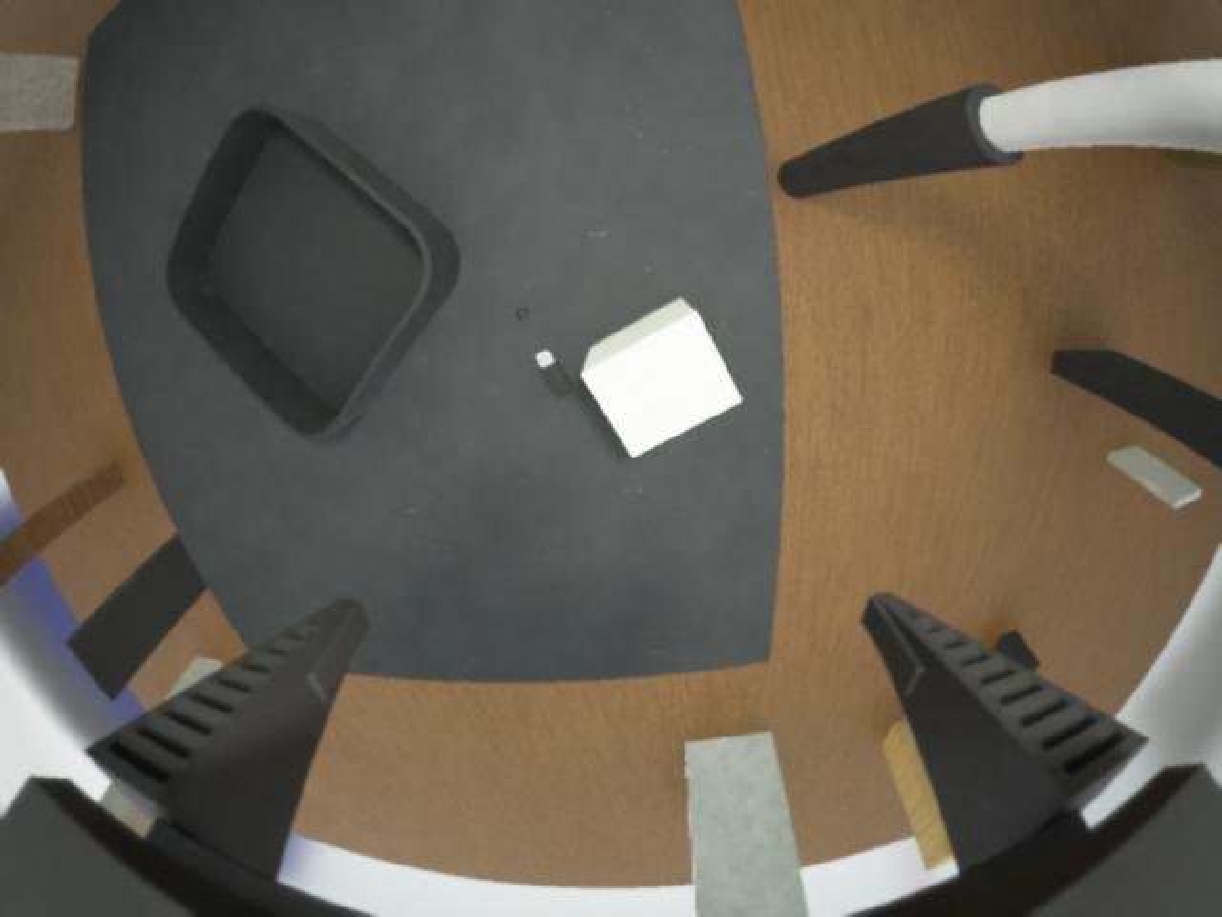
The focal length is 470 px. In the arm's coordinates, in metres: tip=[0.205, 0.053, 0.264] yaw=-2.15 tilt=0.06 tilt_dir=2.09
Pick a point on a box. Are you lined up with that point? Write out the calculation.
Box: at (659, 377)
Going straight down, the gripper lands at: (623, 325)
Error right in the image ≈ 0.026 m
Error up in the image ≈ -0.021 m
Image right, in the arm's axes = (cos(yaw), sin(yaw)) = (cos(-2.15), sin(-2.15)) = (-0.547, -0.837)
Image up, in the arm's axes = (-sin(yaw), cos(yaw)) = (0.837, -0.547)
Move = error right × image right + error up × image up = 0.026 × (-0.547, -0.837) + (-0.021) × (0.837, -0.547) = (-0.032, -0.010) m
New position = tip + move = (0.205, 0.053) + (-0.032, -0.010) = (0.173, 0.043) m
Distance to move = √((-0.032)² + (-0.010)²) = 0.034 m
Lined up (within 0.02 m)? 0.034 ≥ 0.02, so no
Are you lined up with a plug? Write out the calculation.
Plug: at (554, 375)
Going straight down, the gripper lands at: (623, 325)
Error right in the image ≈ -0.061 m
Error up in the image ≈ -0.042 m
Image right, in the arm's axes = (cos(yaw), sin(yaw)) = (cos(-2.15), sin(-2.15)) = (-0.547, -0.837)
Image up, in the arm's axes = (-sin(yaw), cos(yaw)) = (0.837, -0.547)
Move = error right × image right + error up × image up = -0.061 × (-0.547, -0.837) + (-0.042) × (0.837, -0.547) = (-0.002, 0.074) m
New position = tip + move = (0.205, 0.053) + (-0.002, 0.074) = (0.203, 0.127) m
Distance to move = √((-0.002)² + 0.074²) = 0.074 m
Lined up (within 0.02 m)? 0.074 ≥ 0.02, so no
